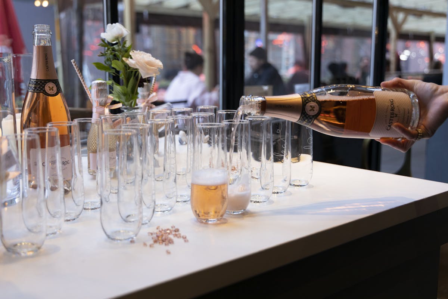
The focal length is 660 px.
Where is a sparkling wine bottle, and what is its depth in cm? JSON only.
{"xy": [342, 110], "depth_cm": 106.6}
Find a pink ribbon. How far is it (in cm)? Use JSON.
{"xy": [103, 108], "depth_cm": 119.5}
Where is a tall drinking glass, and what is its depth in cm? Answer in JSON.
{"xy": [121, 185], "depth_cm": 88.3}
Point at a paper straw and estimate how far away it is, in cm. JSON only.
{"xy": [82, 79], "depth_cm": 122.2}
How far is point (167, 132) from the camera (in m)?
1.002
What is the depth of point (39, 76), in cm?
107.2
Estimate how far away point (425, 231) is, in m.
1.120
